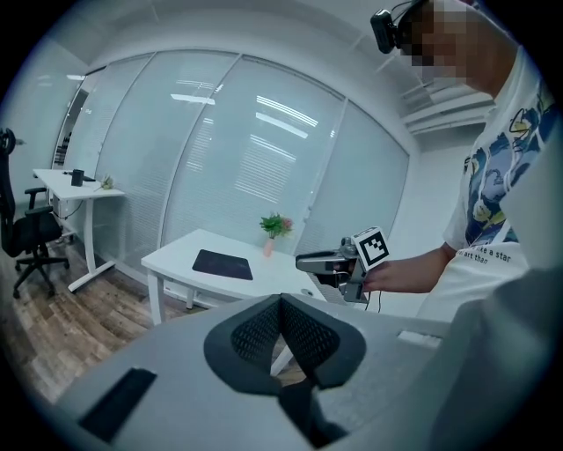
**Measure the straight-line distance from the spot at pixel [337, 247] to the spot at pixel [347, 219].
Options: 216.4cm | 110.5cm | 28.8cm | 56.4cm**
28.8cm

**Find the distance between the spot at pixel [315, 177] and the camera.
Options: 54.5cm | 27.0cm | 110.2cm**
110.2cm

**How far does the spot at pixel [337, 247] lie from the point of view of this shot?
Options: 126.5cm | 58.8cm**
126.5cm

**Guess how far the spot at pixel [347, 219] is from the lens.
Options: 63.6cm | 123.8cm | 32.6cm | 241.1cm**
123.8cm

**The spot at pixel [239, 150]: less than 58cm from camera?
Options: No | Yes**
No

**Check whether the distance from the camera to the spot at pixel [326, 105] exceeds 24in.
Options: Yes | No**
Yes

